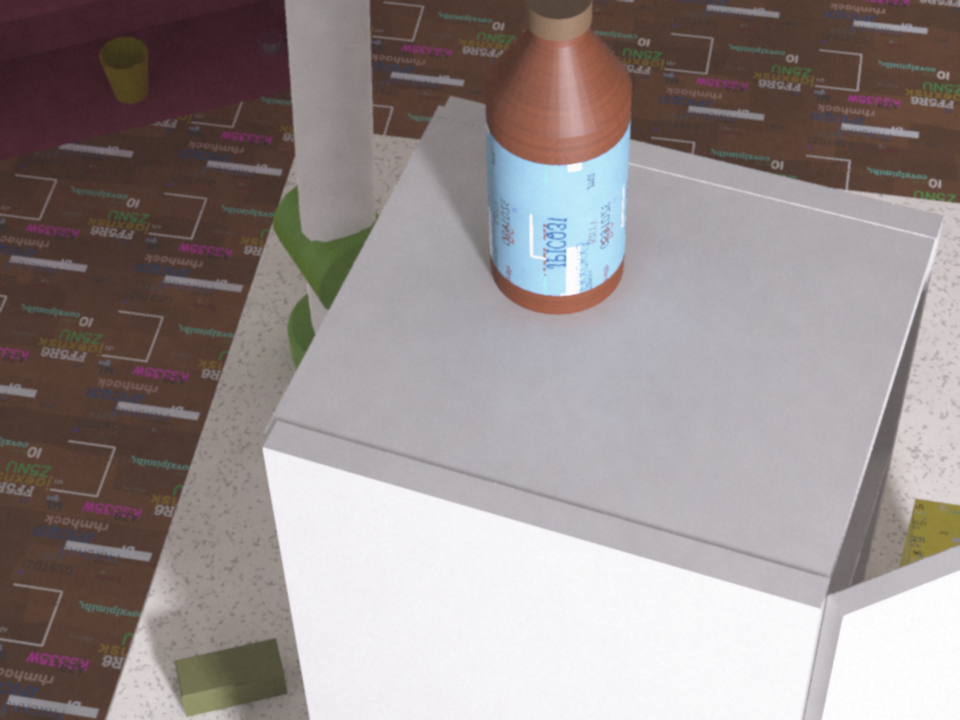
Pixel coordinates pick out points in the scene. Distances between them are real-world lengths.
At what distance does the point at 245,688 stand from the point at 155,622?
107 millimetres

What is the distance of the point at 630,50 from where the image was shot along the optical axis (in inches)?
132.91

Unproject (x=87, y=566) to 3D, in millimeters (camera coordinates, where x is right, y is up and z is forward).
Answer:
(-516, -271, 2784)

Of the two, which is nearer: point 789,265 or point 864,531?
point 789,265

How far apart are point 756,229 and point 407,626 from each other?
274 mm

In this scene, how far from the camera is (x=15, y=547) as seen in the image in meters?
2.805

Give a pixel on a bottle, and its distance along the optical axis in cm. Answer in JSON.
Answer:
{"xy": [557, 161], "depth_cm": 98.0}

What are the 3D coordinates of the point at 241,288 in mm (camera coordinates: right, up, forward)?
(-347, 104, 3081)

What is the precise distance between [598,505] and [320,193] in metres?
0.659

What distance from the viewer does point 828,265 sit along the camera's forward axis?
108.2 cm

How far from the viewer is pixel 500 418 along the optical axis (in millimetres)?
1025

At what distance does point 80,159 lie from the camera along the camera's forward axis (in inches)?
128.07

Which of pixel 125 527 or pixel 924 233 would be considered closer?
pixel 924 233

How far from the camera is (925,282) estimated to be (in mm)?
1118

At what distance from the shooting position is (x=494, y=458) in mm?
1010

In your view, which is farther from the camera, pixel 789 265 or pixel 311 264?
pixel 311 264

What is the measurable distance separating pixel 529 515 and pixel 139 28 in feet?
8.416

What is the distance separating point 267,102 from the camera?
10.898 feet
